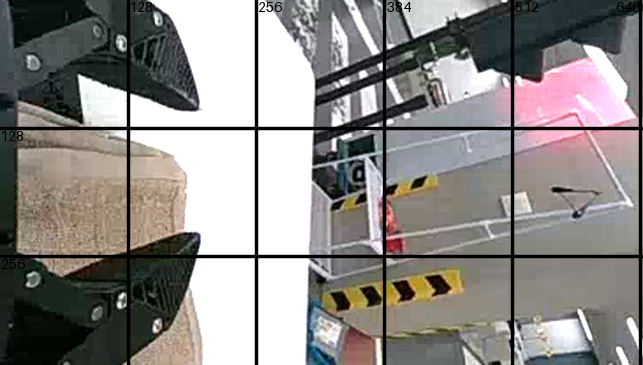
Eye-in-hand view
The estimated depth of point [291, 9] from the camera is 3.18 m.
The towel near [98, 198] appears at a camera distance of 0.27 m.
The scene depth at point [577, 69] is 2.27 m.
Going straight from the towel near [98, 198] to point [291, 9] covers 3.26 m.
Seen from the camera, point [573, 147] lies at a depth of 1.95 m.
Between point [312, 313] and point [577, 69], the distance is 2.15 m.
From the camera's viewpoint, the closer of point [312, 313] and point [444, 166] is point [312, 313].
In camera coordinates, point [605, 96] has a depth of 2.11 m.
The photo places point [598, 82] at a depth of 2.17 m.
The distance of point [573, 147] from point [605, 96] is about 0.46 m.
